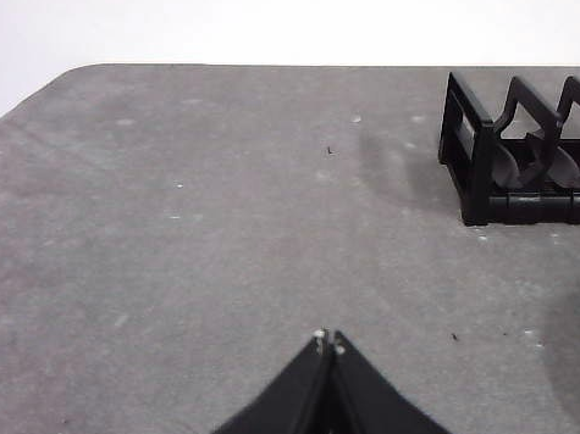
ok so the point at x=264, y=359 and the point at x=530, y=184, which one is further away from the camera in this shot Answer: the point at x=530, y=184
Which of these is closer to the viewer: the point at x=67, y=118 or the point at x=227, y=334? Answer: the point at x=227, y=334
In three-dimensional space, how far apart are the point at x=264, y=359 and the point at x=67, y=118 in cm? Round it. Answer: around 41 cm
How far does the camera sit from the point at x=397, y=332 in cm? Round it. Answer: around 30 cm
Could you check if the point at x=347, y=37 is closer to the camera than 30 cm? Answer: no
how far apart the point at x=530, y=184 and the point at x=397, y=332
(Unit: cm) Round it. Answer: around 17 cm
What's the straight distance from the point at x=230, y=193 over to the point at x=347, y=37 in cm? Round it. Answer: around 39 cm
